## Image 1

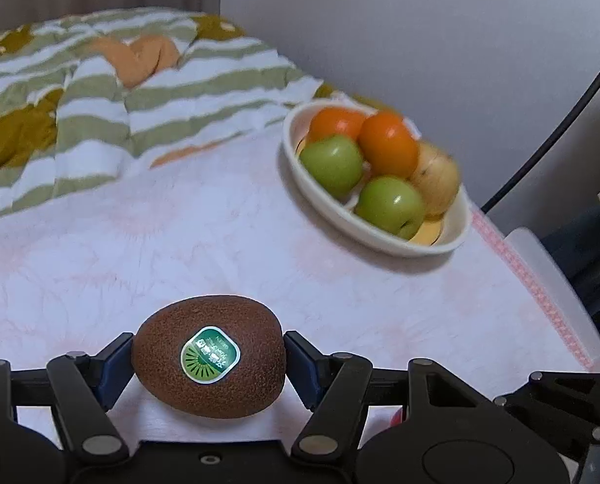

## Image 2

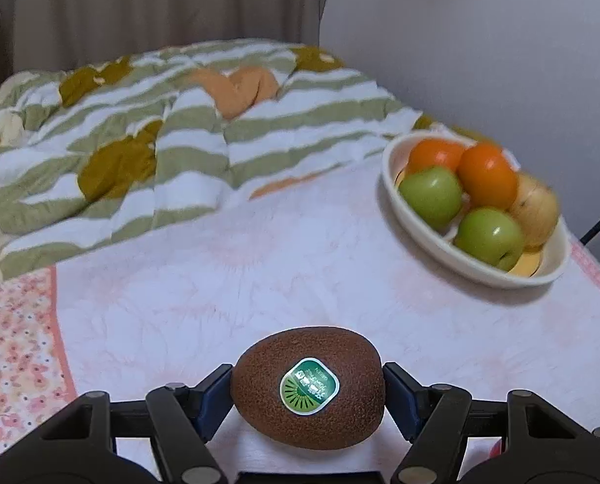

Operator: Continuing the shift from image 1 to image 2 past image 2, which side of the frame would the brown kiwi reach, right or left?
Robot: Right
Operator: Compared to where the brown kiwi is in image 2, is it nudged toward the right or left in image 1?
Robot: Left
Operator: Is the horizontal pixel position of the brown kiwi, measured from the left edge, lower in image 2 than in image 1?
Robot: No
